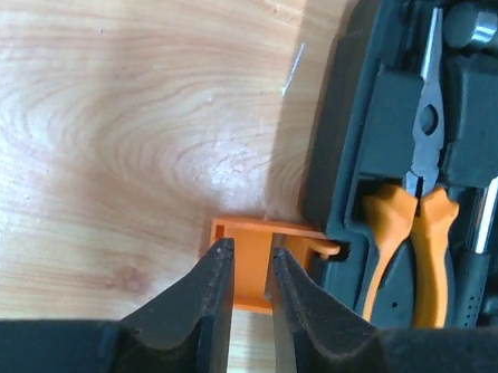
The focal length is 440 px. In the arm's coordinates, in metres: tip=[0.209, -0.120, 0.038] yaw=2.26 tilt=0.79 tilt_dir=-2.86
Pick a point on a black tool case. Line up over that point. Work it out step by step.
Black tool case: pixel (364, 132)
Spot straight below the gripper: (230, 238)
Gap right in the image ~ 0.040 m
Gap up in the image ~ 0.042 m
Image right, in the arm's axes = (cos(yaw), sin(yaw)) = (cos(2.26), sin(2.26)) = (-0.636, 0.772)
Image up, in the arm's axes = (-sin(yaw), cos(yaw)) = (-0.772, -0.636)
Move = gap right * image right + gap up * image up = 0.040 * (-0.636, 0.772) + 0.042 * (-0.772, -0.636) = (-0.058, 0.004) m
Goal = tip + move = (0.209, -0.120) + (-0.058, 0.004) = (0.151, -0.116) m
Distance to move = sqrt((-0.058)**2 + 0.004**2) = 0.058 m
Lined up before the move (within 0.02 m)? 0.058 >= 0.02, so no
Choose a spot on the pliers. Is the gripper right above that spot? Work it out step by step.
Pliers: pixel (419, 210)
Spot straight below the gripper: (230, 238)
Gap right in the image ~ 0.077 m
Gap up in the image ~ 0.010 m
Image right, in the arm's axes = (cos(yaw), sin(yaw)) = (cos(2.26), sin(2.26)) = (-0.636, 0.772)
Image up, in the arm's axes = (-sin(yaw), cos(yaw)) = (-0.772, -0.636)
Move = gap right * image right + gap up * image up = 0.077 * (-0.636, 0.772) + 0.010 * (-0.772, -0.636) = (-0.057, 0.053) m
Goal = tip + move = (0.209, -0.120) + (-0.057, 0.053) = (0.152, -0.067) m
Distance to move = sqrt((-0.057)**2 + 0.053**2) = 0.078 m
Lined up (within 0.02 m)? 0.078 >= 0.02, so no
